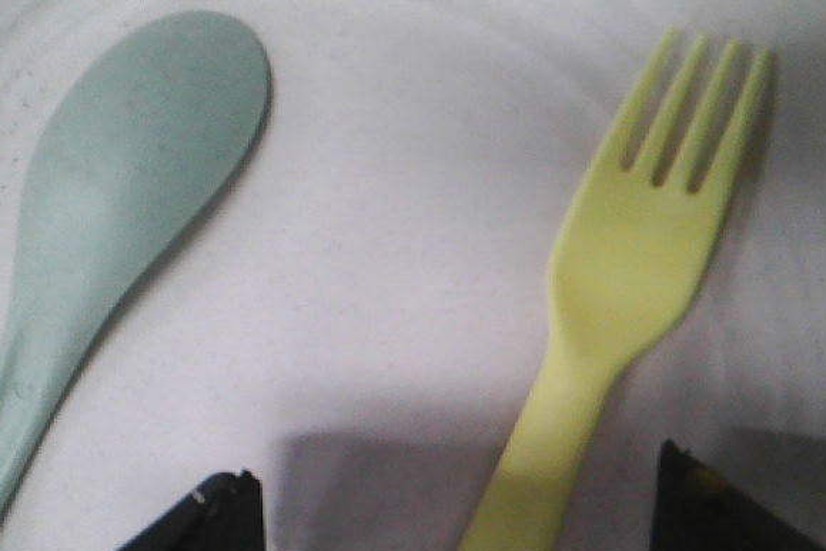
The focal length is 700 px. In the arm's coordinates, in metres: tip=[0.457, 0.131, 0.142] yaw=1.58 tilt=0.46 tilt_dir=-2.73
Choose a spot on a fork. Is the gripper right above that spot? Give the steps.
Fork: pixel (634, 246)
Spot straight below the gripper: (471, 504)
Gap right in the image ≈ 0.030 m
Gap up in the image ≈ 0.046 m
Image right, in the arm's axes = (cos(yaw), sin(yaw)) = (cos(1.58), sin(1.58)) = (-0.009, 1.000)
Image up, in the arm's axes = (-sin(yaw), cos(yaw)) = (-1.000, -0.009)
Move = gap right × image right + gap up × image up = 0.030 × (-0.009, 1.000) + 0.046 × (-1.000, -0.009) = (-0.046, 0.030) m
Target = tip + move = (0.457, 0.131) + (-0.046, 0.030) = (0.411, 0.161) m
Distance to move = √((-0.046)² + 0.030²) = 0.055 m
Lined up (within 0.02 m)? 0.055 ≥ 0.02, so no
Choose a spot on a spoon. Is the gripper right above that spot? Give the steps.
Spoon: pixel (157, 124)
Spot straight below the gripper: (471, 504)
Gap right in the image ≈ -0.054 m
Gap up in the image ≈ 0.072 m
Image right, in the arm's axes = (cos(yaw), sin(yaw)) = (cos(1.58), sin(1.58)) = (-0.009, 1.000)
Image up, in the arm's axes = (-sin(yaw), cos(yaw)) = (-1.000, -0.009)
Move = gap right × image right + gap up × image up = -0.054 × (-0.009, 1.000) + 0.072 × (-1.000, -0.009) = (-0.072, -0.055) m
Target = tip + move = (0.457, 0.131) + (-0.072, -0.055) = (0.385, 0.076) m
Distance to move = √((-0.072)² + (-0.055)²) = 0.091 m
Lined up (within 0.02 m)? 0.091 ≥ 0.02, so no
